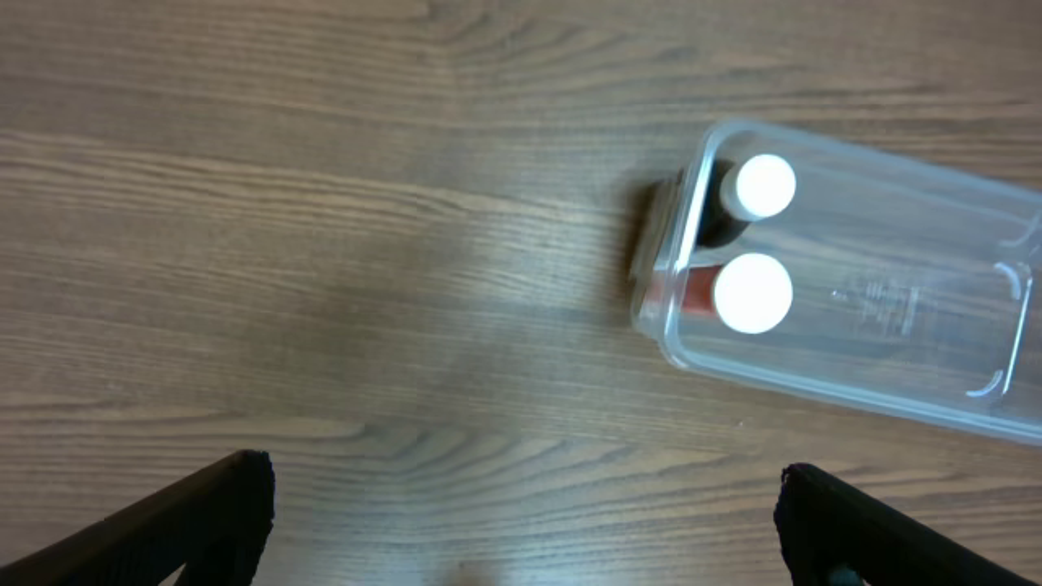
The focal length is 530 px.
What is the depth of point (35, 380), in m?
0.330
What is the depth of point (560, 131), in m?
0.358
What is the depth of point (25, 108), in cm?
32.6
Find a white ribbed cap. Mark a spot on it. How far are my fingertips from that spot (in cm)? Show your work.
Where the fingertips would meet: pixel (518, 481), depth ≈ 9.5 cm
White ribbed cap: pixel (754, 284), depth ≈ 22.6 cm
Ahead = object depth - fingertip depth = 22.6 - 9.5 = 13.1 cm
Right of the fingertips ≈ 10.0 cm
Down from the fingertips ≈ -3.8 cm
Total distance = √(ahead² + right² + down²) = √(13.1² + 10.0² + (-3.8)²) = 16.9 cm
